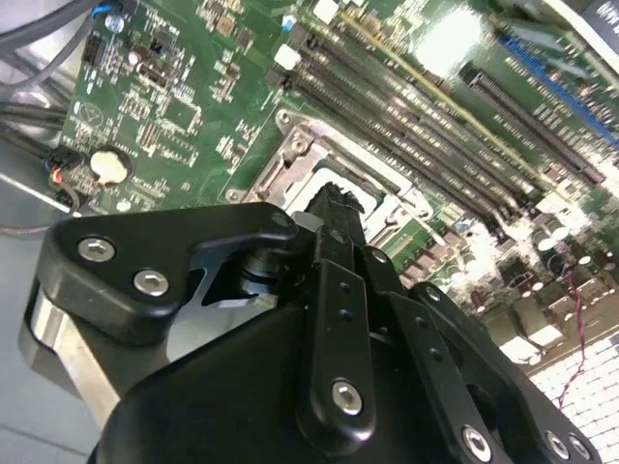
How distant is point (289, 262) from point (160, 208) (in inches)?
5.84

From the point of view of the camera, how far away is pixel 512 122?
17.8cm

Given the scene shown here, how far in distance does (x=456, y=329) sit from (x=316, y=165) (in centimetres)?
12.0

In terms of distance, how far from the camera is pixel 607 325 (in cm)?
21.3

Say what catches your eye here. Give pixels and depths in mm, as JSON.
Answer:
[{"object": "green motherboard", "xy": [185, 97], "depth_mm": 191}, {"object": "round coin battery", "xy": [109, 164], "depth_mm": 209}, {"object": "cpu cover", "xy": [291, 164], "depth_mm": 202}]

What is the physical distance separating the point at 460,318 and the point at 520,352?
16.2cm

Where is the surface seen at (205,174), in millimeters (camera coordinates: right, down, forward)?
(-57, -31, 215)

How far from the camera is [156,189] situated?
223 millimetres

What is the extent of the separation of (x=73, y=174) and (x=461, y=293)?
0.250 meters

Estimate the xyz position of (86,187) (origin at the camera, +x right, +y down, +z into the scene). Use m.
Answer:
(-0.131, -0.026, 0.226)

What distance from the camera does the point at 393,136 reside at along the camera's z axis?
191mm

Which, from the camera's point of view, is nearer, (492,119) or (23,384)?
(23,384)

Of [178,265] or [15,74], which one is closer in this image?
[178,265]

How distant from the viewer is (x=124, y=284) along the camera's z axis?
0.067 m

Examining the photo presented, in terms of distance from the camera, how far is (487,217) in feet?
0.696

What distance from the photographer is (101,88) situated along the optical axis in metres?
0.192

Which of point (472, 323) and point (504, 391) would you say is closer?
point (504, 391)

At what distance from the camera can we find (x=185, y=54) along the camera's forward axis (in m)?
0.179
